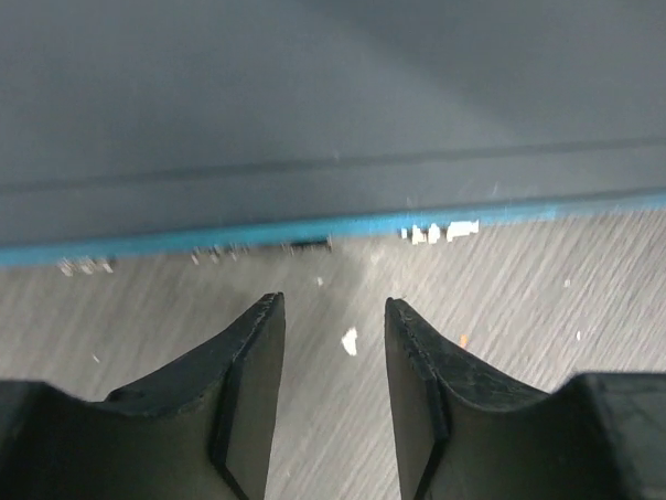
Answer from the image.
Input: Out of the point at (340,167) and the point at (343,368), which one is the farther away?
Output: point at (343,368)
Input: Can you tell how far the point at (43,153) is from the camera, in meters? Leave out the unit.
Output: 0.127
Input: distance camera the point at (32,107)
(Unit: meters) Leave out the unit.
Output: 0.125
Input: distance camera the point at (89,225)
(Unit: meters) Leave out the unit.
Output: 0.130
